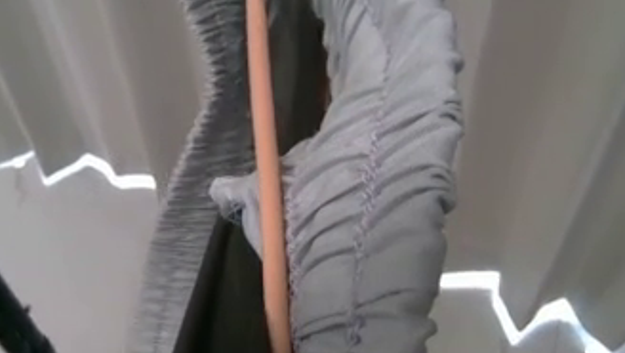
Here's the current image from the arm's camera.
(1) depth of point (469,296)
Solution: About 133.6 cm from the camera.
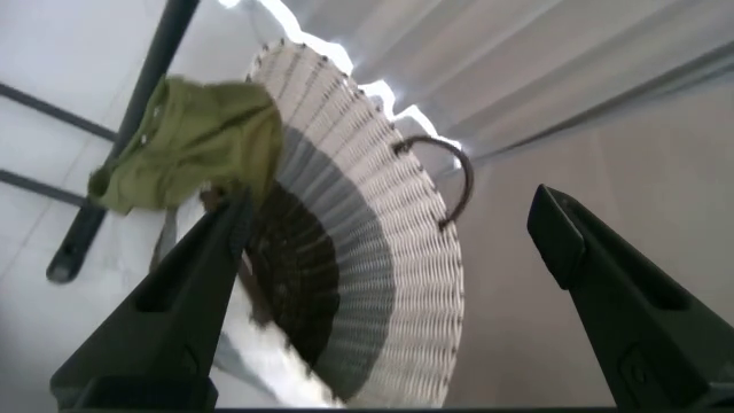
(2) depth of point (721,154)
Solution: About 78.7 cm from the camera.
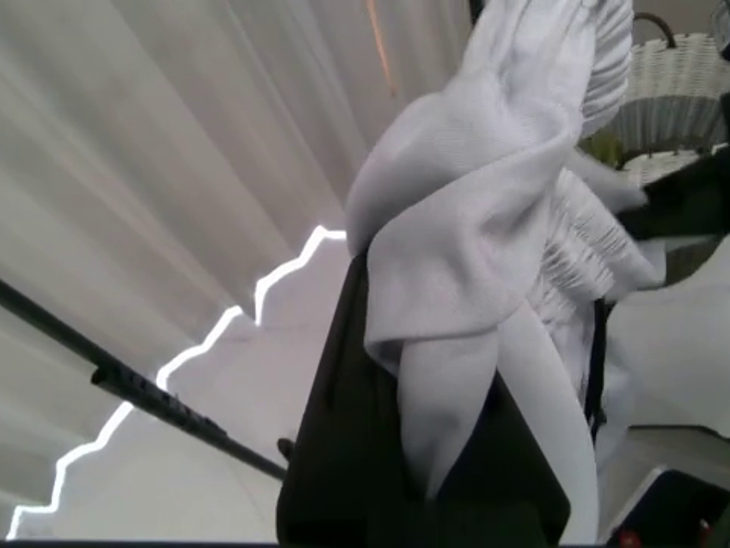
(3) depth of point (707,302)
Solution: About 115.1 cm from the camera.
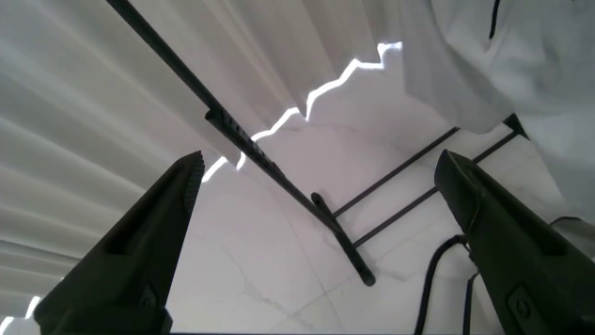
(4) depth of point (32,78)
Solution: About 95.9 cm from the camera.
